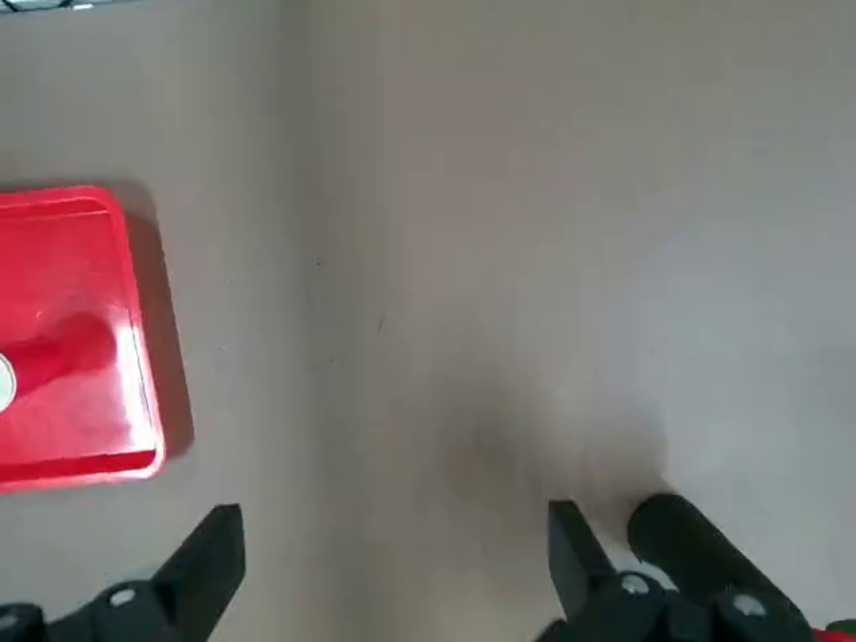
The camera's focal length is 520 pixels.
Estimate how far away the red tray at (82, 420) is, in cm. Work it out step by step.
True span: about 33.7 cm
Opposite edges: (65, 189), (83, 483)
Span in the image = sqrt((83 - 65)^2 + (483 - 189)^2) = 295 px
Distance = focal length * true span / span in the image = 520 * 33.7 / 295 = 59.4 cm
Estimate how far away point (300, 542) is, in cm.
63.8
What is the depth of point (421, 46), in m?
0.55
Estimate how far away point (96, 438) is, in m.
0.62
